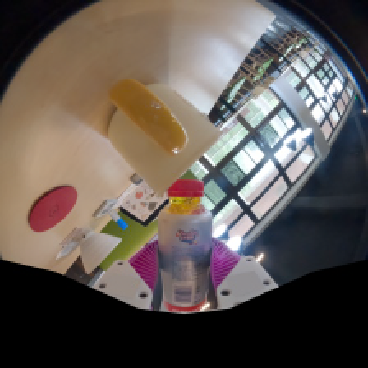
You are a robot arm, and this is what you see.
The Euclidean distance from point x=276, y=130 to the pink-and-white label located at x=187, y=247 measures 362.4 cm.
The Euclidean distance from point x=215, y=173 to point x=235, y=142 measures 80.7 cm.
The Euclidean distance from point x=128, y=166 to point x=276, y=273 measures 282.6 cm.
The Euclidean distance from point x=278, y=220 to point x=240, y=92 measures 285.3 cm.
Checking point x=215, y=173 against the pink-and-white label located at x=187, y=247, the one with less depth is the pink-and-white label located at x=187, y=247.
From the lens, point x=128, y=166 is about 26.9 cm away.
